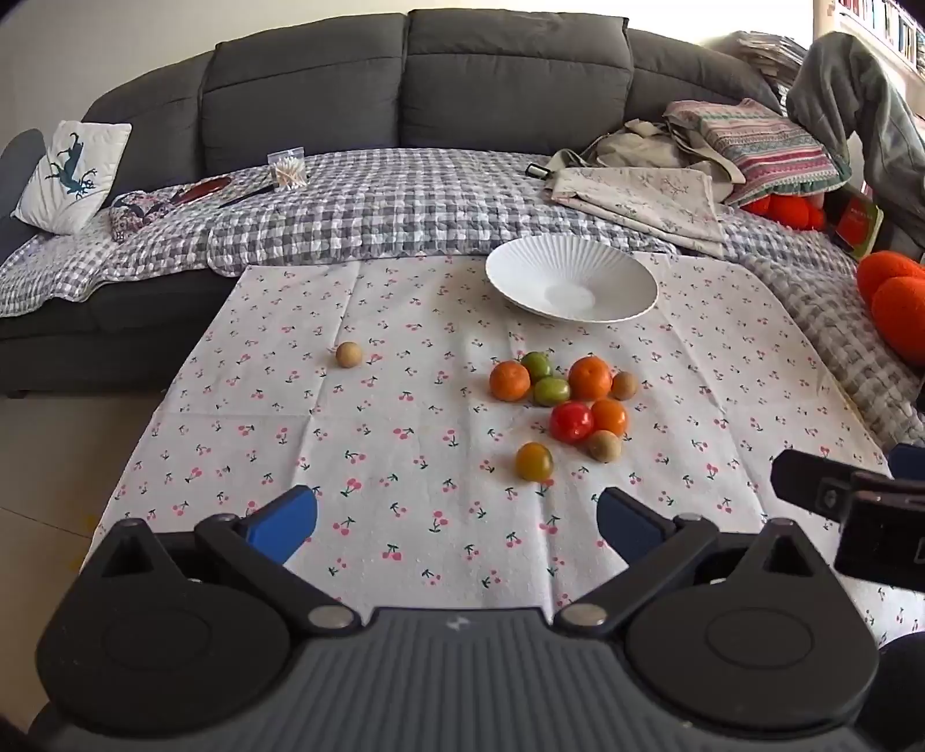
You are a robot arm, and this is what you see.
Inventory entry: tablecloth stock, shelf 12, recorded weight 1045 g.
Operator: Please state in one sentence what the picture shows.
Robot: The picture shows a gripper facing a table with a patterned cloth, on which a white dish and several small round items have been placed in front of a dark sofa.
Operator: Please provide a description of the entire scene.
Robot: A table covered with a white cloth bearing a small cherry-like print stands before a dark grey sofa with a checked cover. Round items in red, orange, green, yellow and brown lie on the table near a white dish. Cushions and folded fabrics rest on the sofa, and dark gripper fingers with blue pads appear in the foreground.
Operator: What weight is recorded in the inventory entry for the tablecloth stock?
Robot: The recorded weight is 1045 g.
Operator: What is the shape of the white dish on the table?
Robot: Round, with a fluted interior.
Operator: how wide would u say the yellow-orange tomato at column 533, row 461 is
Round it.
Robot: My estimate is 3cm.
Operator: What depth does the camera see the larger orange at column 590, row 378 at? Round it.
Robot: 38cm.
